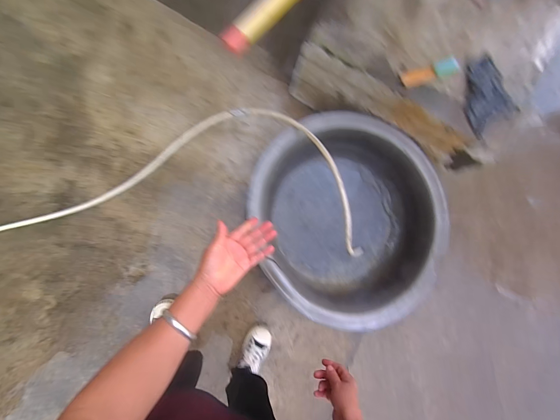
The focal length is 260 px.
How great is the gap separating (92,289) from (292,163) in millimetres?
934

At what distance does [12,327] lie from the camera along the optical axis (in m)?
0.92

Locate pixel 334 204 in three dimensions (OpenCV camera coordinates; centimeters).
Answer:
(24.4, -2.7, 113.9)

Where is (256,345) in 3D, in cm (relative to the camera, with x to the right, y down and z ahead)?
(-9.2, 53.6, 101.5)

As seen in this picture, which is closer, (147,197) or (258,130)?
(147,197)

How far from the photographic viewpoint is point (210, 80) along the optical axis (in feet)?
3.59

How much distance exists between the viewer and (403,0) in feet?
2.91

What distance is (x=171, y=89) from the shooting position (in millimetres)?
1075

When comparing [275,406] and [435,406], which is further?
[435,406]

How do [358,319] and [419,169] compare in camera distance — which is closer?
[358,319]

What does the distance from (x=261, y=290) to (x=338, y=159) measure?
0.69m

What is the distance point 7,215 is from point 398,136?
5.039 feet

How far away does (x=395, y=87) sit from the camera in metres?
0.87

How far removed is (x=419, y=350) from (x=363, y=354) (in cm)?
27.6

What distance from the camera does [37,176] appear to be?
94.5cm

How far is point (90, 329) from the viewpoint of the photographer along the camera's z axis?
3.215 feet

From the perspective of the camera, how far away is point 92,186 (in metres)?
0.99

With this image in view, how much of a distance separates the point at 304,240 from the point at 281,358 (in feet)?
1.66

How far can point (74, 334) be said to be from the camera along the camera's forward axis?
0.98 meters

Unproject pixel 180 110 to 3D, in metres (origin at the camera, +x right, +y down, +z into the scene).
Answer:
(-0.419, -0.419, 1.076)

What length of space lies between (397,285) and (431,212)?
32.4cm
